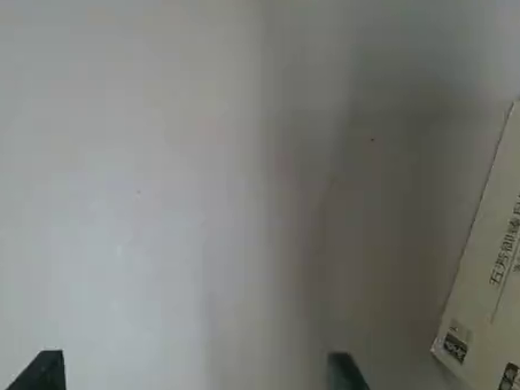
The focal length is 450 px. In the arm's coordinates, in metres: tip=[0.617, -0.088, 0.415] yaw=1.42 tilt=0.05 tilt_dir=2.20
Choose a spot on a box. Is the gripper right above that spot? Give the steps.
Box: at (512, 337)
Where the gripper would land: (209, 225)
Offset right in the image ≈ 0.316 m
Offset up in the image ≈ -0.104 m
Image right, in the arm's axes = (cos(yaw), sin(yaw)) = (cos(1.42), sin(1.42)) = (0.150, 0.989)
Image up, in the arm's axes = (-sin(yaw), cos(yaw)) = (-0.989, 0.150)
Move = offset right × image right + offset up × image up = 0.316 × (0.150, 0.989) + (-0.104) × (-0.989, 0.150) = (0.150, 0.297) m
Target = tip + move = (0.617, -0.088) + (0.150, 0.297) = (0.767, 0.209) m
Length of the move = √(0.150² + 0.297²) = 0.333 m
Lined up (within 0.02 m)? 0.333 ≥ 0.02, so no
